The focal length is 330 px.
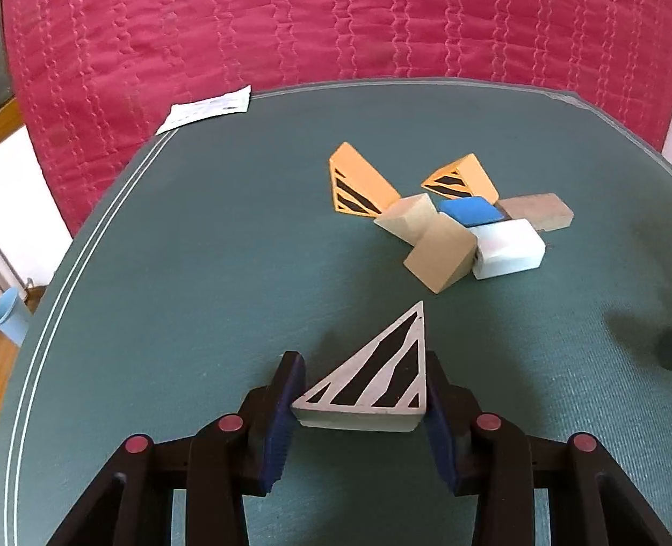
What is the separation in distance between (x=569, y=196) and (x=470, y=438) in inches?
10.25

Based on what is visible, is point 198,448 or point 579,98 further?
point 579,98

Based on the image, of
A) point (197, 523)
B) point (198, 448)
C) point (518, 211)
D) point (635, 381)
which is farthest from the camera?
point (518, 211)

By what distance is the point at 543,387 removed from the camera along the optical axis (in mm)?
130

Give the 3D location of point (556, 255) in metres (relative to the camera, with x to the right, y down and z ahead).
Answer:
(0.147, -0.012, 0.187)

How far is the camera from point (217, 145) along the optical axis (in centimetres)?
35.1

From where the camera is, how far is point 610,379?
12.3 cm

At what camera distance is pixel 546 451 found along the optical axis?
0.064 meters

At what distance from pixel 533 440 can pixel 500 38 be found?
0.679 m

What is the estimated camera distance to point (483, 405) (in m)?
0.130

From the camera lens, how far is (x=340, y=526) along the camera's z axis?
102mm

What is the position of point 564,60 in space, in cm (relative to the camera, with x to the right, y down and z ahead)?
(47.2, -45.7, 46.7)

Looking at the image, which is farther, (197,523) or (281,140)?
(281,140)

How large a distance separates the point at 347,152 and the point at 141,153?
12.86 inches

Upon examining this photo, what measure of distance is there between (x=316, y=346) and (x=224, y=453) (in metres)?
0.097

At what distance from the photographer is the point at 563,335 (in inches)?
5.81

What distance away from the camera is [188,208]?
264 millimetres

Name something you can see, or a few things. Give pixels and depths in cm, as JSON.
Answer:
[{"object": "blue block", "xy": [471, 210], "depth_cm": 18.1}, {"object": "white paper", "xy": [208, 108], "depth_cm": 44.6}, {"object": "white charger plug", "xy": [508, 247], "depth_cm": 16.6}, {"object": "brownish block", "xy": [538, 212], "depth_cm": 19.8}, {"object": "green table", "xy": [200, 271], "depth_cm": 20.8}]
